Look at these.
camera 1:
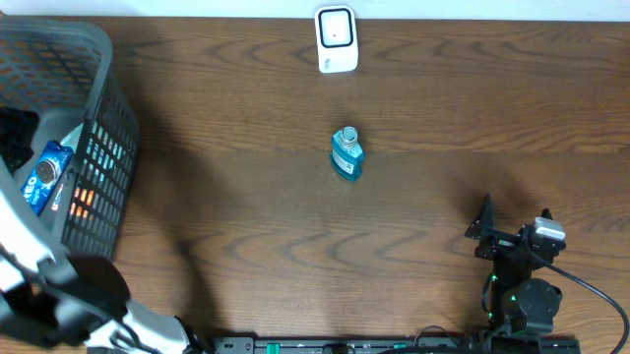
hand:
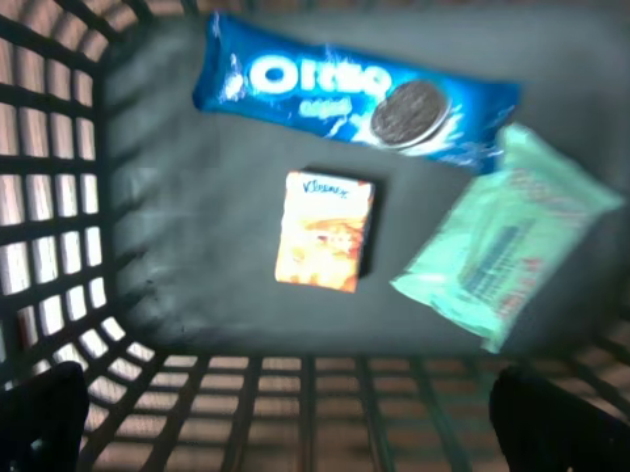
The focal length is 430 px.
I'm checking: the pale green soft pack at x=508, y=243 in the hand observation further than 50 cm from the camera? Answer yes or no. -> no
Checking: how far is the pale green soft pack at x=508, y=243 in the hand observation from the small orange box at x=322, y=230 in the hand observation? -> 11.9 cm
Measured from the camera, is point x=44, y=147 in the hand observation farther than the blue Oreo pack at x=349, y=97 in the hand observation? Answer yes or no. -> no
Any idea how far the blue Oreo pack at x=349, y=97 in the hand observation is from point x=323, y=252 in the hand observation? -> 9.9 cm
